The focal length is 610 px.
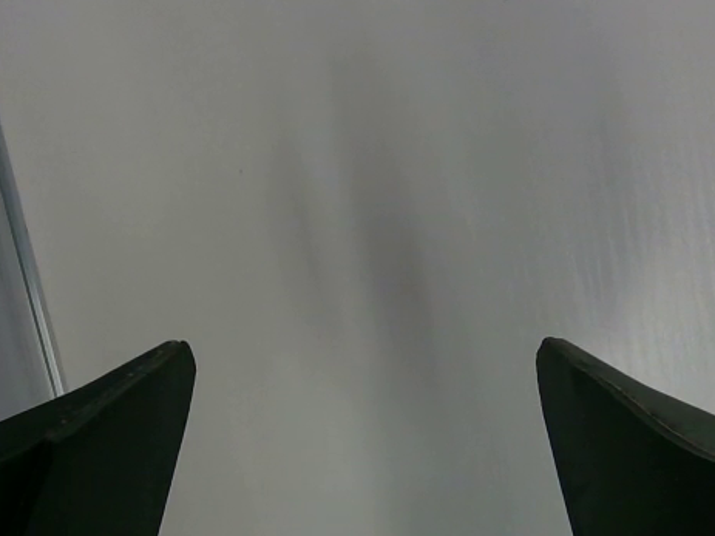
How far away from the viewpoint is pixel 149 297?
0.306 metres

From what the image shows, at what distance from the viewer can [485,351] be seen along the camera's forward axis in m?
0.257

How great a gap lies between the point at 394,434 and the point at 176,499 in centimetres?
13.0

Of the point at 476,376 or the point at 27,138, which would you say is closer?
the point at 476,376

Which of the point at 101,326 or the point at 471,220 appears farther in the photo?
the point at 101,326

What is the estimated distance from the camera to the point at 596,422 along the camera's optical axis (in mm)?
110

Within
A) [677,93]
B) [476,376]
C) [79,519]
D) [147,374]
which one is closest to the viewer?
[79,519]

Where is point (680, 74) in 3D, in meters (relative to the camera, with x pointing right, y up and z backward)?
(0.119, 0.071, -0.222)

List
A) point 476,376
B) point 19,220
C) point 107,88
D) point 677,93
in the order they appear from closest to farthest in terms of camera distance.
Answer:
point 677,93, point 476,376, point 107,88, point 19,220

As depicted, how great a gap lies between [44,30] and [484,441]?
294 mm

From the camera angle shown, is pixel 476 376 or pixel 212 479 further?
pixel 212 479

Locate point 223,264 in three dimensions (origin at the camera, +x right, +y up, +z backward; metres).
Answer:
(-0.065, 0.001, -0.291)

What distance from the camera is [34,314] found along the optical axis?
340 millimetres

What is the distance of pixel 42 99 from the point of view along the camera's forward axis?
311 millimetres

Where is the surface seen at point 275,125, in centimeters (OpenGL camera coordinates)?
(-3.7, 6.4, -27.4)

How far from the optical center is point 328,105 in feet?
0.869

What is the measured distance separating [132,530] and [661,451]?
0.305 feet

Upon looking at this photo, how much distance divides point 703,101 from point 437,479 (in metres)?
0.189

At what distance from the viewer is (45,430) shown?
90 millimetres

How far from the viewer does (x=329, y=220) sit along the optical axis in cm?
27.1

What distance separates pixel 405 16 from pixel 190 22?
10.2cm

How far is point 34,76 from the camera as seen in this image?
1.021 ft

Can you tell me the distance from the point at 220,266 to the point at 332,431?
96 mm
